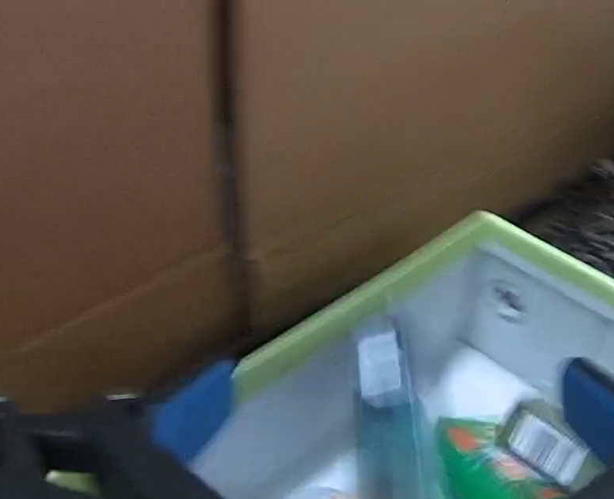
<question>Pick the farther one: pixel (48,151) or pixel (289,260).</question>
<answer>pixel (289,260)</answer>
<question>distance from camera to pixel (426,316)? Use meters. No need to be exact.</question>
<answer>0.29 m</answer>
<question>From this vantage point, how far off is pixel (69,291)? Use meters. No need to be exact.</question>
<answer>0.23 m</answer>
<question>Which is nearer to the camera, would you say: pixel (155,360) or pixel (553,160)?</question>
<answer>pixel (155,360)</answer>
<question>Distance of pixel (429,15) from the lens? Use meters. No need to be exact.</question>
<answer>0.29 m</answer>
